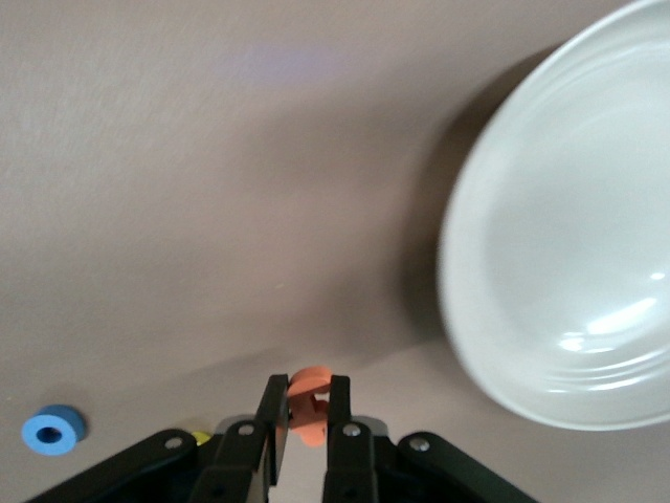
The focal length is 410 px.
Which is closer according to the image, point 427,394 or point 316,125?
point 316,125

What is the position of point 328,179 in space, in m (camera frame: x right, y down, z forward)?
(-0.004, -0.032, 0.176)

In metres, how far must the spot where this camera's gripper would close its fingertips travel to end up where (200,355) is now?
0.067

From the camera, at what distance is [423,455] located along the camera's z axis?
0.105 meters

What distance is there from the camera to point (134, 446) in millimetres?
109

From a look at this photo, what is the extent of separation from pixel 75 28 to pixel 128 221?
2.93 inches

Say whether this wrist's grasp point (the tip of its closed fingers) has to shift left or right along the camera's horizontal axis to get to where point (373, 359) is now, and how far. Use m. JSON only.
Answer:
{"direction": "right", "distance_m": 0.029}

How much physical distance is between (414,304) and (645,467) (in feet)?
0.643

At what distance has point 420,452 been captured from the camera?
10.6 centimetres

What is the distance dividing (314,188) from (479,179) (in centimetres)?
7.1

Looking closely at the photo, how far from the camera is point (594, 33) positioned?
0.476 ft

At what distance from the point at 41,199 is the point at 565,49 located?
0.212 meters

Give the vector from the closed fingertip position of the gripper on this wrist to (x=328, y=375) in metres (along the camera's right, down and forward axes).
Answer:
(0.007, -0.010, 0.002)

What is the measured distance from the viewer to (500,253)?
0.626 feet

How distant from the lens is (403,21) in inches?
6.24

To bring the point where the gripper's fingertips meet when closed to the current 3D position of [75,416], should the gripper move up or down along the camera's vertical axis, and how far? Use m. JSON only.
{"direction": "down", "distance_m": 0.022}

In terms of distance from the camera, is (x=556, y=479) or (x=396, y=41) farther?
(x=556, y=479)

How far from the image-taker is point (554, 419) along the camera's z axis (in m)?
0.200

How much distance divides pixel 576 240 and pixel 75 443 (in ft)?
0.877

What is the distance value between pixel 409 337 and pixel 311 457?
9.0 centimetres

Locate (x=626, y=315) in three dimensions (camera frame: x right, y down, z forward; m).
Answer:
(0.151, 0.033, 0.209)

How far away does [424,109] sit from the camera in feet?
0.558

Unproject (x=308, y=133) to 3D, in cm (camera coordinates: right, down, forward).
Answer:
(-1.2, -5.0, 16.9)

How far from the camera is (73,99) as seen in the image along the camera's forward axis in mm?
157

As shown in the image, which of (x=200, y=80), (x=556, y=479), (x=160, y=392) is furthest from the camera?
(x=556, y=479)

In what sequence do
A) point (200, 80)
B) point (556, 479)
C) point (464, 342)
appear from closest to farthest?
point (200, 80) < point (464, 342) < point (556, 479)
